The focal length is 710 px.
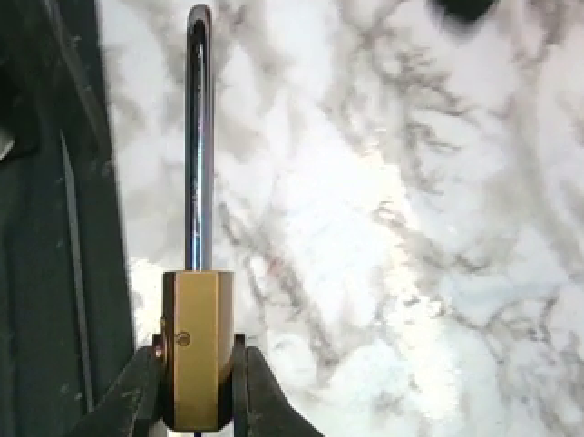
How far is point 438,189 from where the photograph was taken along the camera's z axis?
17.61 inches

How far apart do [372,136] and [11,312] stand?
25.8 centimetres

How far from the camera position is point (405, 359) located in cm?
40.9

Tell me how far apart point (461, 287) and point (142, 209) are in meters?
0.21

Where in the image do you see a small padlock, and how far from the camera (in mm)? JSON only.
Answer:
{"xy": [196, 330], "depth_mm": 120}

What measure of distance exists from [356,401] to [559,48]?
10.24 inches

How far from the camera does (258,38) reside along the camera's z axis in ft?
1.65

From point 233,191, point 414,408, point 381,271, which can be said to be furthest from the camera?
point 233,191

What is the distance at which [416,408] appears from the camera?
39.8 centimetres

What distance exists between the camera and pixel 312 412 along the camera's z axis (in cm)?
40.2

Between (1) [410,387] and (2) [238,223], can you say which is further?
(2) [238,223]

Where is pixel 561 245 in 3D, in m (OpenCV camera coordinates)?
(0.155, 0.016, 0.426)

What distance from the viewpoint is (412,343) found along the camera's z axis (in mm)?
412

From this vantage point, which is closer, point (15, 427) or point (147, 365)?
point (147, 365)

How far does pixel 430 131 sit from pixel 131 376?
1.205 feet

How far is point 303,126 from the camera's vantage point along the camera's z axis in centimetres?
47.3

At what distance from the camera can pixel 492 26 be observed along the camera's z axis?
0.49 meters

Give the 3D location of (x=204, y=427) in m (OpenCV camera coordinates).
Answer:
(-0.015, 0.035, 0.116)
